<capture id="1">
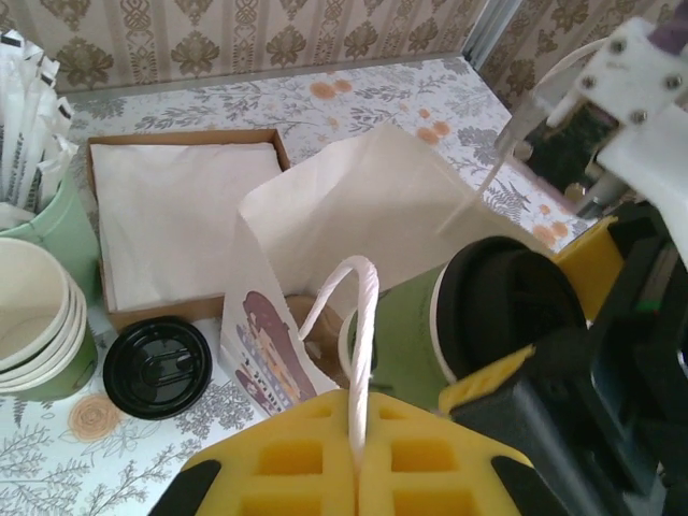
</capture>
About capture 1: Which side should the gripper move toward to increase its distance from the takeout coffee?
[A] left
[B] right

A

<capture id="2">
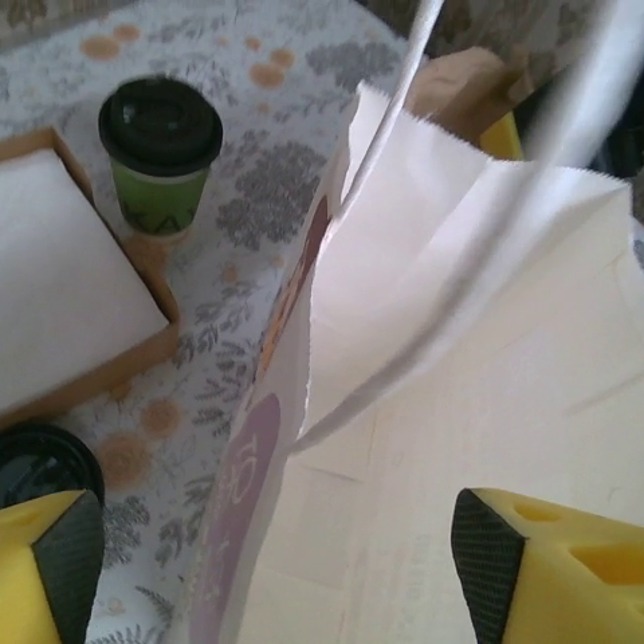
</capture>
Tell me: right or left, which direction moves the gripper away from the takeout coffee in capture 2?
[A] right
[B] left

A

